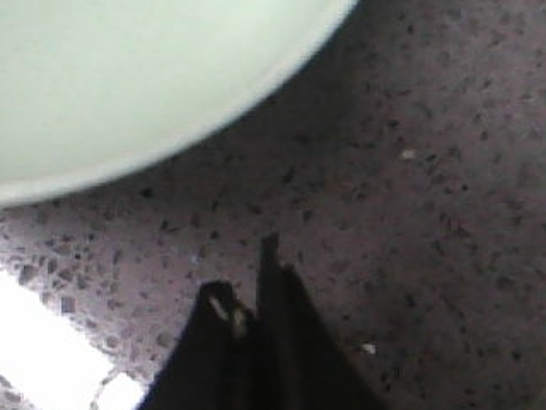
Prompt: Need to know if the point at (309, 388) is further from the camera than the point at (77, 108).
Response: no

Prompt: Depth of the point at (482, 351) from the viewer, in centimetres?
Response: 15.5 cm

Prompt: Distance from camera: which is greater, the point at (132, 23) or the point at (265, 311)?
Response: the point at (132, 23)

Prompt: How far does the point at (509, 86) lie from the point of view of this shot, in centimetres?
Response: 16.2 cm

Prompt: How much is the distance from the point at (77, 108) to the point at (132, 23), in centimetres?
Response: 2.0 cm

